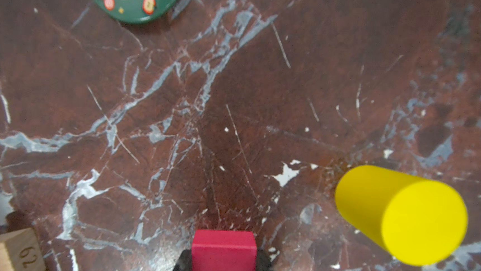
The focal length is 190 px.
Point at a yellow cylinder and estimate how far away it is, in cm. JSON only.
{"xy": [406, 210], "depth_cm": 6.8}
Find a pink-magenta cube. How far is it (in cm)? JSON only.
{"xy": [225, 251], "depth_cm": 8.7}
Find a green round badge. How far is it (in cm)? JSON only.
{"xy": [133, 1], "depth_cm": 8.4}
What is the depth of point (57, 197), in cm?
10.3
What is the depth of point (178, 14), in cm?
9.2
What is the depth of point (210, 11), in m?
0.091
